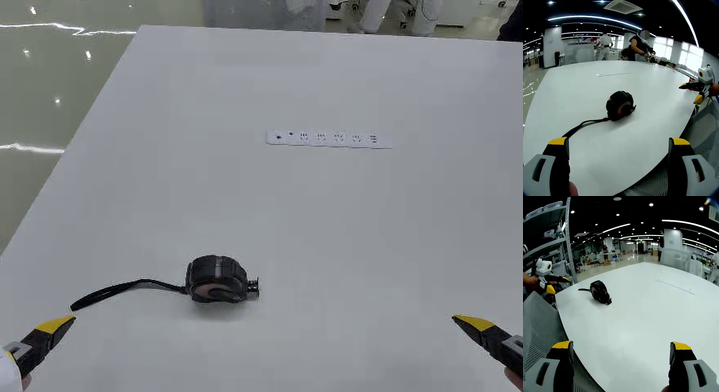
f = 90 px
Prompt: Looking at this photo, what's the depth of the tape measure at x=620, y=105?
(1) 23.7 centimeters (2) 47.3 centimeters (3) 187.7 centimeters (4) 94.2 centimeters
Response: 1

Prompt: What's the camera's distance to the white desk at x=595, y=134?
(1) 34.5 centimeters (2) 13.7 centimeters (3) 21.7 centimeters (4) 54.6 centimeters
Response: 3

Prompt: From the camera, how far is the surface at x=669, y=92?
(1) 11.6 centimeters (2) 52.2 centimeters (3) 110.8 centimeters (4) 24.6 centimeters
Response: 2

